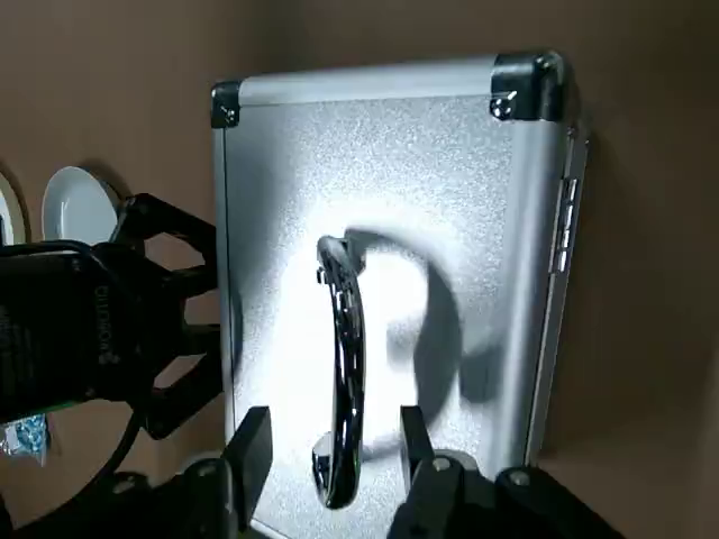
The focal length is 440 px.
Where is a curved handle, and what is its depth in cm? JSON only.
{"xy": [343, 359], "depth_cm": 15.8}
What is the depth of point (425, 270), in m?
0.166
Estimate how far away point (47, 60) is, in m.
0.533
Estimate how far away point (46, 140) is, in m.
0.569
